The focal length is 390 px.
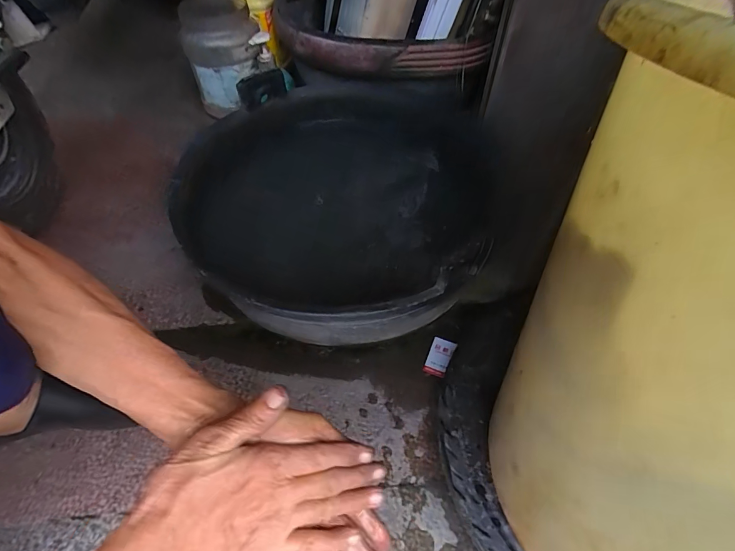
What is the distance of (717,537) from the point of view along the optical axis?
0.503 feet

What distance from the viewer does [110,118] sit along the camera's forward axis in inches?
31.54

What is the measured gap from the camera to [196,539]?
9.41 inches

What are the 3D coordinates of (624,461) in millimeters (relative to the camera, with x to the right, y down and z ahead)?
(122, 89, 185)

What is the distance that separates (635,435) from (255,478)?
0.725 feet

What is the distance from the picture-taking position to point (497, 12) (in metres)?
0.657

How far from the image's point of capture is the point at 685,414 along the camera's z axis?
15.3cm

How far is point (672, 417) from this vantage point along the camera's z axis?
15.7cm

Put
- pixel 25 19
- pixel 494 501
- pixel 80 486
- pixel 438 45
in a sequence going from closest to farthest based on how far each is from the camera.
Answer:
1. pixel 494 501
2. pixel 80 486
3. pixel 438 45
4. pixel 25 19

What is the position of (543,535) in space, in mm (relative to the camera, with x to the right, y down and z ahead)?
(124, 184, 275)

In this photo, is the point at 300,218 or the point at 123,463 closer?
the point at 123,463

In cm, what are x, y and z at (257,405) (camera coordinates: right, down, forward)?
(-7.7, 9.1, 27.3)

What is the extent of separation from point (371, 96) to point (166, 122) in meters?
0.454

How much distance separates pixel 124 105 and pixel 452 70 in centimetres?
67.6

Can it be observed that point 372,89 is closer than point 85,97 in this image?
Yes

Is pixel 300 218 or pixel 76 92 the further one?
pixel 76 92

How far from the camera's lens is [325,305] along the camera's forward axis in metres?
0.386

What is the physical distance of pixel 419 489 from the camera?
406 millimetres

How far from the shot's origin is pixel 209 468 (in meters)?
0.250

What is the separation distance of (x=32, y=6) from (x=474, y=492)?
1.044 metres

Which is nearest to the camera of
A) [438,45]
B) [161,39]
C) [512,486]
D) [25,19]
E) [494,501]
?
[512,486]

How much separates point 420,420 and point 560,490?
0.709 feet

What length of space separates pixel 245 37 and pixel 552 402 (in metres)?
0.772
